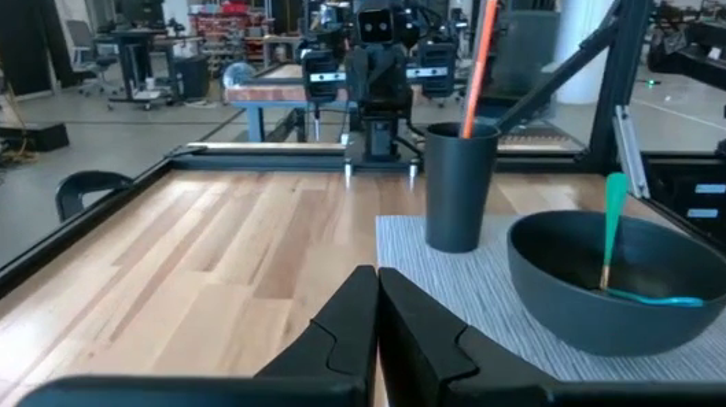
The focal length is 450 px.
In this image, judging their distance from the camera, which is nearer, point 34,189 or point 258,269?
point 258,269

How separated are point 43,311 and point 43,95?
5.50 m

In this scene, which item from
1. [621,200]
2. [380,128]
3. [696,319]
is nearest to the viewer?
[696,319]

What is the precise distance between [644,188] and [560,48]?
3.54 m

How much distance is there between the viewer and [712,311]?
28.4 centimetres

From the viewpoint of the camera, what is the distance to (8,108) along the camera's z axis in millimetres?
4376

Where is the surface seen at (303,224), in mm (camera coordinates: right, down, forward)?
(-76, 26, 563)

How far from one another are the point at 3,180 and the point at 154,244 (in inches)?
143.95

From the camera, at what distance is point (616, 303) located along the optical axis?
0.28m

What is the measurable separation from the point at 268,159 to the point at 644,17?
0.61 m

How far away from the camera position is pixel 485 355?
6.4 centimetres

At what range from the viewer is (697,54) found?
793 millimetres

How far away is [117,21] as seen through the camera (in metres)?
4.63

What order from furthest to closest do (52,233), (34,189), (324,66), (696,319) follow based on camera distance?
(34,189) → (324,66) → (52,233) → (696,319)

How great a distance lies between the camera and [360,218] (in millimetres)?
578

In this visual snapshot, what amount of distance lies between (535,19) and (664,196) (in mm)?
3289

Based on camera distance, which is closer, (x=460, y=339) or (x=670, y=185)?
(x=460, y=339)

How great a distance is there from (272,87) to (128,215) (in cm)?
132.3

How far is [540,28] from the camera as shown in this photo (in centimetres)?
359.1

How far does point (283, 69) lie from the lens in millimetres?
2217

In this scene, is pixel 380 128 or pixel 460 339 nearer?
pixel 460 339

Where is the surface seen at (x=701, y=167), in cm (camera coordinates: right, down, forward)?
(55.2, -5.8, 74.5)

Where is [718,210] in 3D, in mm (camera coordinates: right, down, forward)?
(592, 12, 761)
